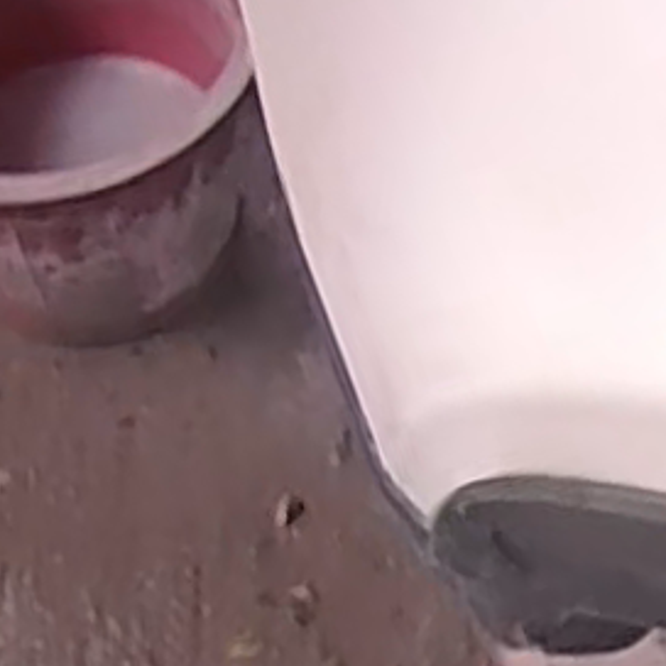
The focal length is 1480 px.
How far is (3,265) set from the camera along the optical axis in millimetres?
878

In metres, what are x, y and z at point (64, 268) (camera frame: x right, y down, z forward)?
(-0.163, -0.039, 0.894)

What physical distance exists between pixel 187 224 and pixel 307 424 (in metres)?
0.154

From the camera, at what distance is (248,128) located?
104.0 cm

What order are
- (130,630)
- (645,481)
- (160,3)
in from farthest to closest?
(160,3), (130,630), (645,481)

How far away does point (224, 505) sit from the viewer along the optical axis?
3.047 feet

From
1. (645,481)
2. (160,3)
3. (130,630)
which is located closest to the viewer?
(645,481)

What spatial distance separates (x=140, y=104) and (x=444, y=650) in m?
0.429

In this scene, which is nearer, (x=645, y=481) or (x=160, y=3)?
(x=645, y=481)

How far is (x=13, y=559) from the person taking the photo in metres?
0.909

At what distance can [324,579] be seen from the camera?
91.4 centimetres

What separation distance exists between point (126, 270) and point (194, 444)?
12.4 centimetres

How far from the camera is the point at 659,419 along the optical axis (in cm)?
28.1

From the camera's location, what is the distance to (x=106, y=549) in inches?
35.96

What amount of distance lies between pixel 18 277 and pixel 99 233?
68 millimetres

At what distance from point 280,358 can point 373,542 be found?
139mm

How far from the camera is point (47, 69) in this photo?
40.71 inches

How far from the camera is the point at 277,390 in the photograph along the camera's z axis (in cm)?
99.1

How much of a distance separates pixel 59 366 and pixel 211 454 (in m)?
0.120

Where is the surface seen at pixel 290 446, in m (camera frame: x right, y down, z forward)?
(-0.027, 0.072, 0.946)

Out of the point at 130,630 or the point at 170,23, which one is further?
the point at 170,23

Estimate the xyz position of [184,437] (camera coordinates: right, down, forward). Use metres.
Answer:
(-0.095, 0.066, 0.949)
